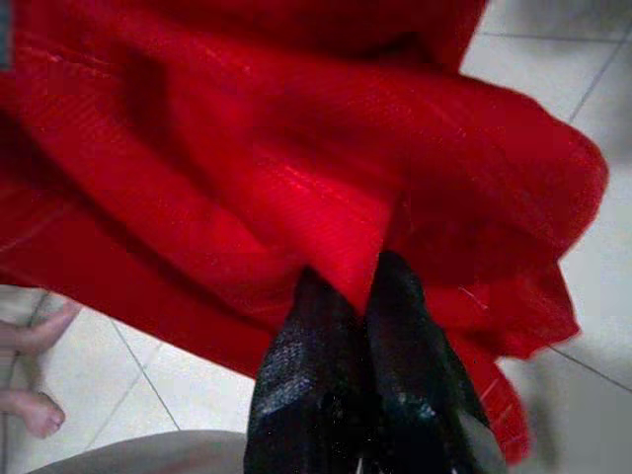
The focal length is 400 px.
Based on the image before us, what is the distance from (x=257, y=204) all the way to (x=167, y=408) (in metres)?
0.977

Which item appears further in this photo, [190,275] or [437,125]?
[190,275]

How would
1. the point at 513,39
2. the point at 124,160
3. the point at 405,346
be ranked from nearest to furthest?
1. the point at 405,346
2. the point at 124,160
3. the point at 513,39

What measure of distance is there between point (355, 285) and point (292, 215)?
0.018m

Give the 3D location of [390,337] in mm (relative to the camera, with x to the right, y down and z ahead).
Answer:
(12, 16, 62)

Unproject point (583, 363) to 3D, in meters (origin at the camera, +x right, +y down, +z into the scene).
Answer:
(0.383, 0.188, 0.568)

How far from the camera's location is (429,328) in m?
0.063

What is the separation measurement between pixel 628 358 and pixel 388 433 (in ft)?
2.167

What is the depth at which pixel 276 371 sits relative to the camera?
0.062 m

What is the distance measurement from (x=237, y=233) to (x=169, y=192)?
0.059 feet

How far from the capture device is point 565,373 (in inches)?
22.62

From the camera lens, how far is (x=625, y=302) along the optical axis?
566mm

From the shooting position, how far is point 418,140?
0.070m

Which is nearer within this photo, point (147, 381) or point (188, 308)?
point (188, 308)

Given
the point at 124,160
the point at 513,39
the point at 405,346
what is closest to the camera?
the point at 405,346

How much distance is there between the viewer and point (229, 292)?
0.100 m

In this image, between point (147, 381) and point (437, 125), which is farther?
point (147, 381)

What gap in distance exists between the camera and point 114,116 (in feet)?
0.255

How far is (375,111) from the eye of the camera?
6.7 centimetres

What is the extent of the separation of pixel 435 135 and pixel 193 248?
0.060 meters

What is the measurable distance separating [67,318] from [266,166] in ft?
4.565

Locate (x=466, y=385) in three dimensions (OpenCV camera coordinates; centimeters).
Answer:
(2.3, 2.3, 6.0)

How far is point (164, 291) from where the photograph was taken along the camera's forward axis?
10.2cm
